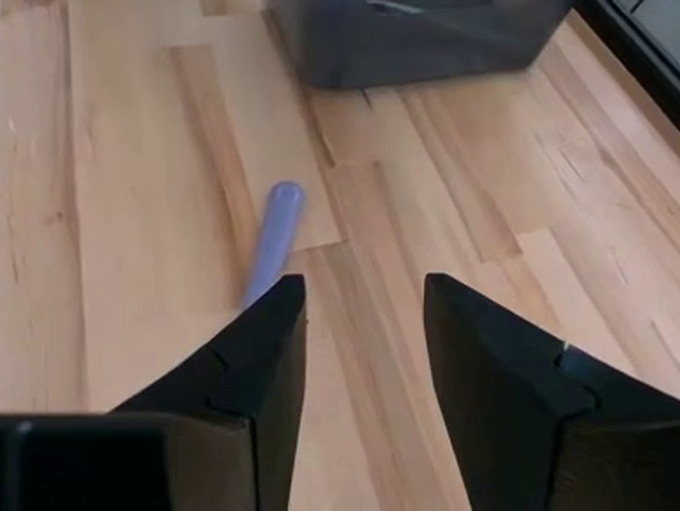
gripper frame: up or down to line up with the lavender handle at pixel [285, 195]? Move the gripper down.
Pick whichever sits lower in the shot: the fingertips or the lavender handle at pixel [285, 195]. The fingertips are lower in the shot.
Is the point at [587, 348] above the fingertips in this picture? No.
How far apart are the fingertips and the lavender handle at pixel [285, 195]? The gap is 21.3 centimetres.
